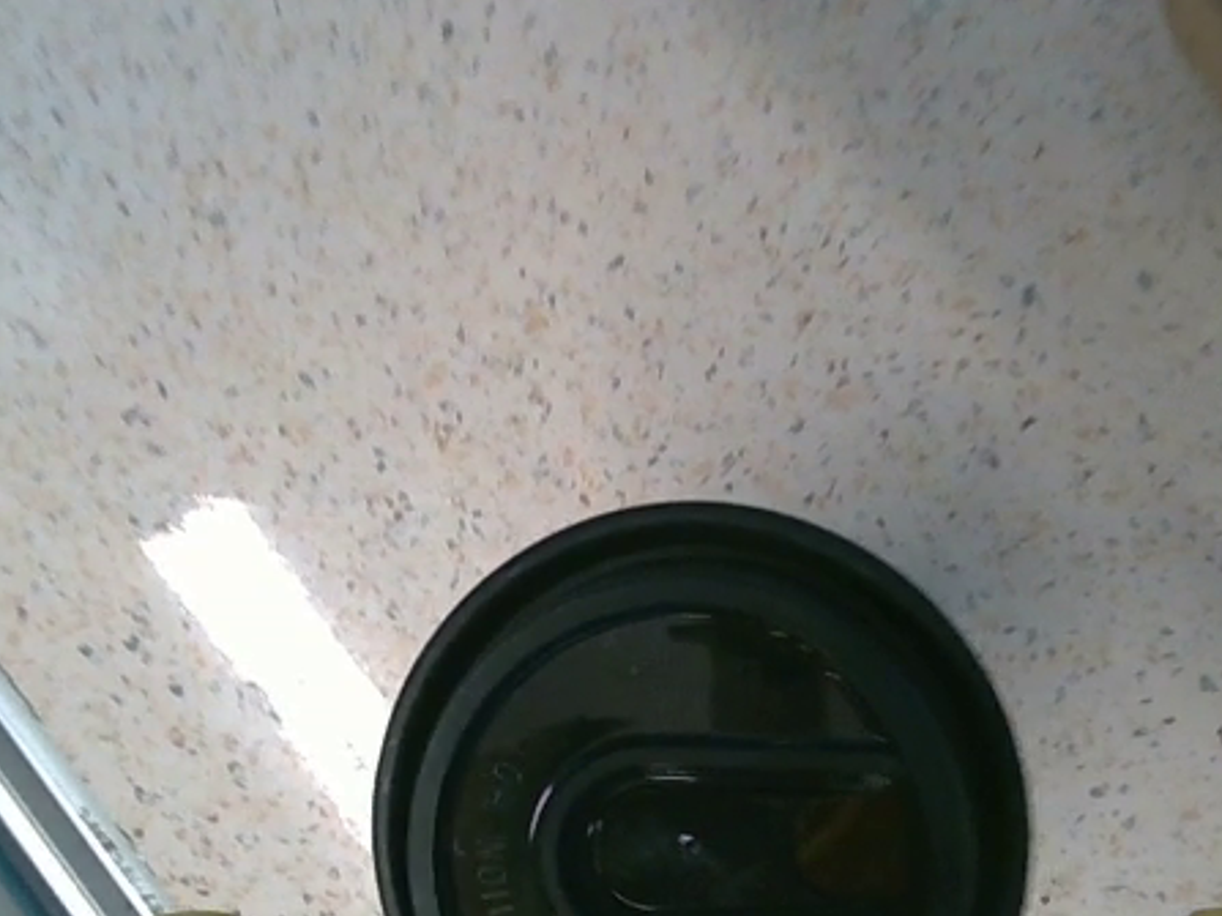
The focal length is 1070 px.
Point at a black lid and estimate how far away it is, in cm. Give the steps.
Position in the image: (703, 821)
Edge pixels: (375, 832), (1026, 832)
Span in the image = 1026 − 375 = 651 px
Real span ≈ 8.6 cm
Depth = focal length × real span ÷ span in the image = 1070 × 8.6 ÷ 651 = 14.1 cm
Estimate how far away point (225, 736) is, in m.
0.265
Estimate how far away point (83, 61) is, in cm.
27.3
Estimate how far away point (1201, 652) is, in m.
0.241
